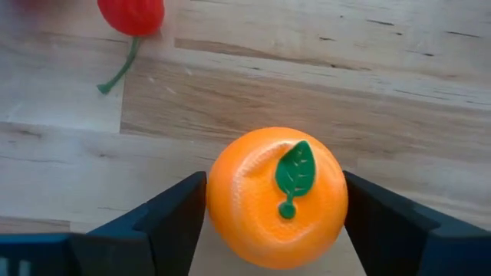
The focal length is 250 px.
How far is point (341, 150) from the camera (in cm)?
12.4
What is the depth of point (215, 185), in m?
0.089
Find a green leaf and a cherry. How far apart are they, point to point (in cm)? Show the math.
Green leaf: pixel (297, 168), depth ≈ 8.3 cm
Cherry: pixel (132, 15), depth ≈ 10.2 cm
Offset across the image ≈ 8.8 cm
Depth offset = 10.2 − 8.3 = 1.9 cm
Straight-line distance = √(offset across the image² + depth offset²) = √(8.8² + 1.9²) = 9.0 cm
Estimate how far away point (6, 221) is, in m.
0.119
